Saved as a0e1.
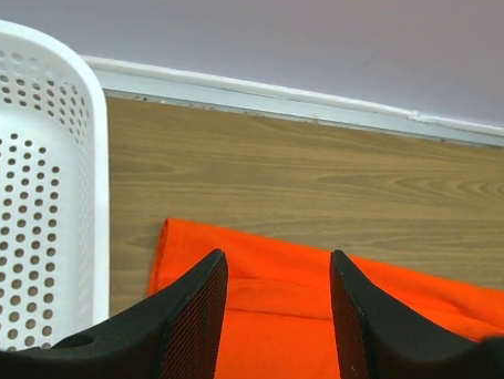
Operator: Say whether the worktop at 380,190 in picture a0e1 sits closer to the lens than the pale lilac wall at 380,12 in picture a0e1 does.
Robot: nope
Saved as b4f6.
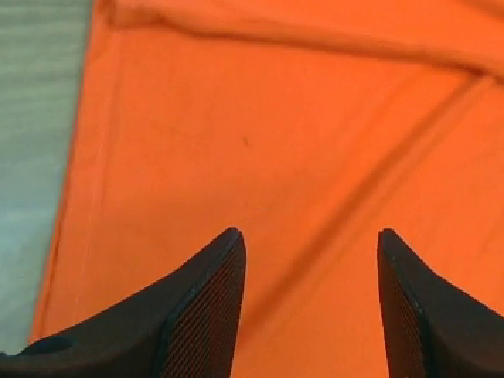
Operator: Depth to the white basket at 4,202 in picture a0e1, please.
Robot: 35.7 cm
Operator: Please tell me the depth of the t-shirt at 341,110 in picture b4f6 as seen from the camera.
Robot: 33.4 cm
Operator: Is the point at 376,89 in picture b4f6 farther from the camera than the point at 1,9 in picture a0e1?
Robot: nope
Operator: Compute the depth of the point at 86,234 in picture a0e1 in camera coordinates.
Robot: 31.6 cm
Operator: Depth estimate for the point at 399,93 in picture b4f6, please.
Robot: 34.6 cm
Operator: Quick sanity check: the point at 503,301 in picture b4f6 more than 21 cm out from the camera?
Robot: yep
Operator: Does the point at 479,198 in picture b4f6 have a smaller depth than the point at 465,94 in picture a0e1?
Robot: yep
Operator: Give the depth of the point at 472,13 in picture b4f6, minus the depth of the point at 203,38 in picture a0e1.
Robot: -7.2 cm
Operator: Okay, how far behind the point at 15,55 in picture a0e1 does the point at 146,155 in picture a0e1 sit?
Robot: 7.0 cm
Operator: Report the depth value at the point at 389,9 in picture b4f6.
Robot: 35.0 cm
